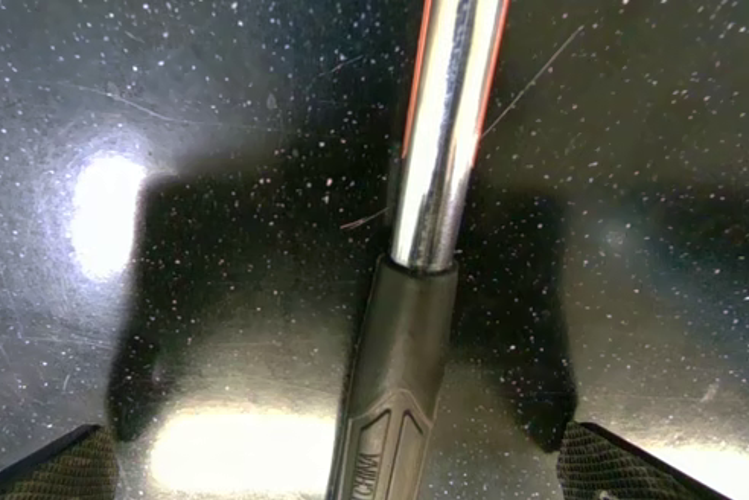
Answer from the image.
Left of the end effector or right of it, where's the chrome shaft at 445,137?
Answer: right
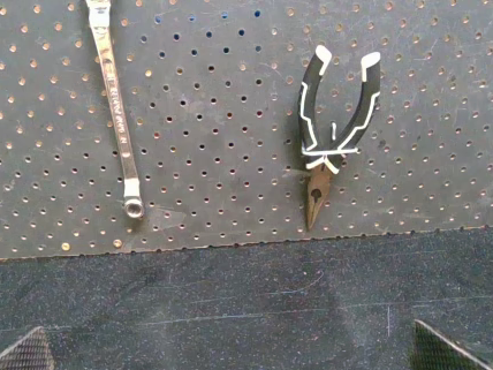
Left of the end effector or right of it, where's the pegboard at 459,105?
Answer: right
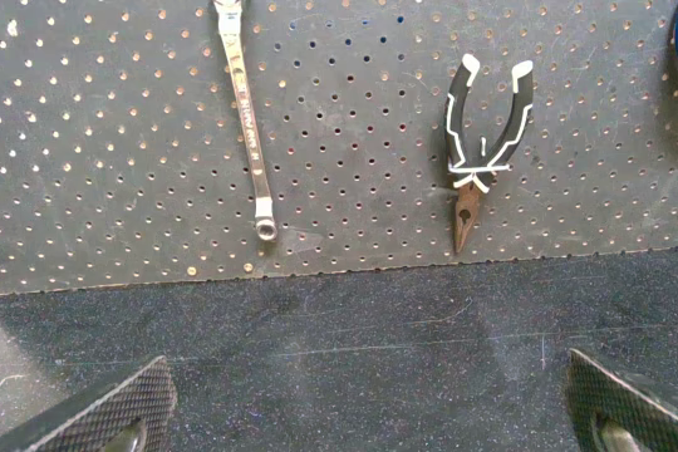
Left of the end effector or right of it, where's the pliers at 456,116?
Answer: right
